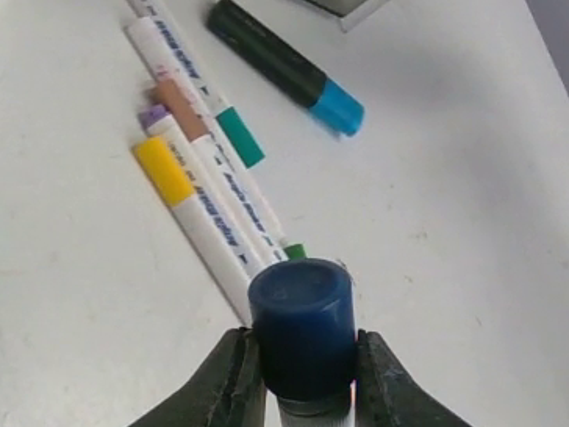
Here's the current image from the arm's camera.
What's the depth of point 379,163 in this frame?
17.4 inches
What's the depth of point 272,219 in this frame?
13.2 inches
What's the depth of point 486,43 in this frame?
25.8 inches
